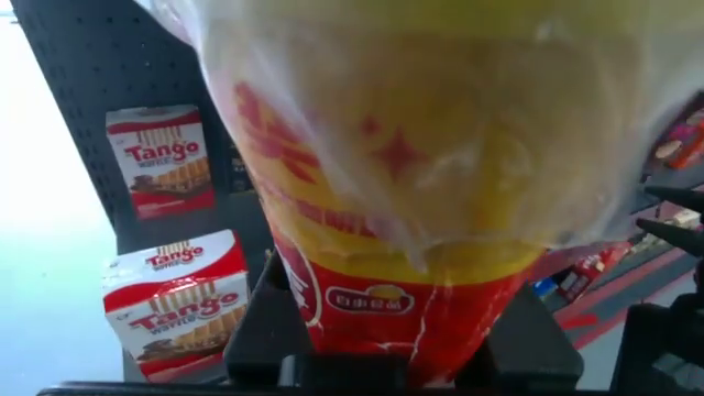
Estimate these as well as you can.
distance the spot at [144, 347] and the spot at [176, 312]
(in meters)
0.052

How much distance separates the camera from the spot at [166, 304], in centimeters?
28.3

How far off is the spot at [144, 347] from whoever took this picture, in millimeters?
306

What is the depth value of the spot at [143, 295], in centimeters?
27.8

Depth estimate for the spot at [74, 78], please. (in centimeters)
43.4

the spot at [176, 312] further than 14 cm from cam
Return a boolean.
True

